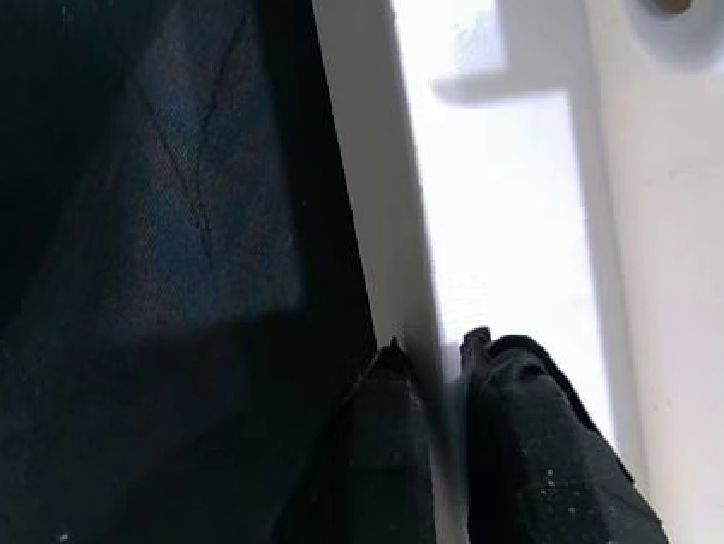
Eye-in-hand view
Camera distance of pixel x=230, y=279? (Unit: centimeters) 11.4
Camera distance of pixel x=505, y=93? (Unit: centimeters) 13.1
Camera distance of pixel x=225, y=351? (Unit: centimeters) 11.5
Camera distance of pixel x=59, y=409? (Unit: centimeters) 10.6
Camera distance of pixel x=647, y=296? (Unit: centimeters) 14.4
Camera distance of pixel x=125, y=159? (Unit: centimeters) 10.6
